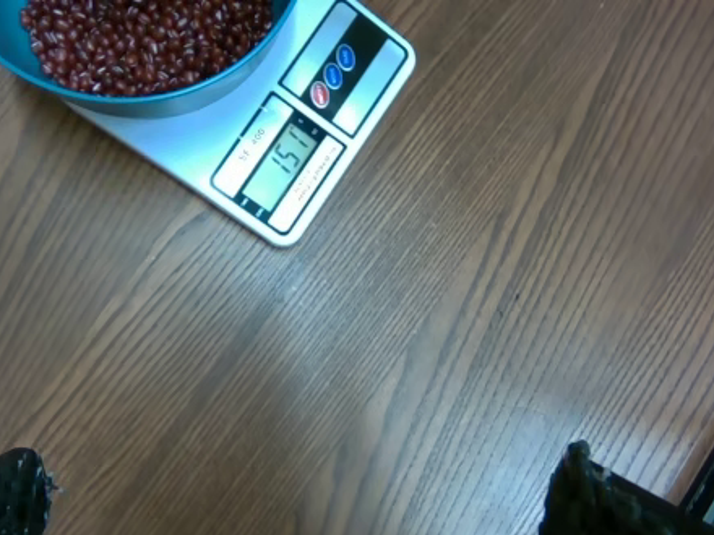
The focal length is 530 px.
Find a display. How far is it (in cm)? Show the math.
Location: (291, 151)
Opposite edges: (255, 202), (304, 132)
Size in pixels = sqrt((304 - 255)^2 + (202 - 132)^2) = 85 px
True size ≈ 5.2 cm
Depth = focal length * true size / size in pixels = 530 * 5.2 / 85 = 32.4 cm
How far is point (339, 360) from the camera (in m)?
0.327
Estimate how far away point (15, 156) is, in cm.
31.7
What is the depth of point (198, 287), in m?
0.322
